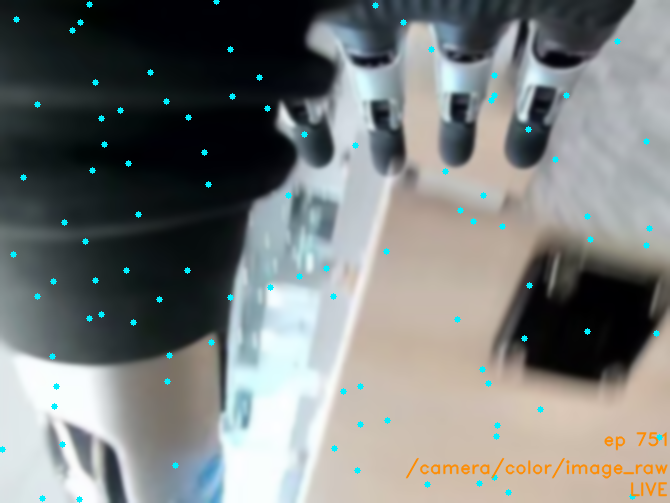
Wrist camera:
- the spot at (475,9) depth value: 7.5 centimeters
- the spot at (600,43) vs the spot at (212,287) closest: The spot at (212,287)
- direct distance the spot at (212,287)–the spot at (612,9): 8.2 centimeters
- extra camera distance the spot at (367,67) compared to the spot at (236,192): 7.1 centimeters
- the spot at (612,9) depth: 8.0 centimeters
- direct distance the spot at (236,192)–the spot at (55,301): 2.7 centimeters
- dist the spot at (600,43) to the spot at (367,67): 6.0 centimeters
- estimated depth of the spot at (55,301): 6.4 centimeters
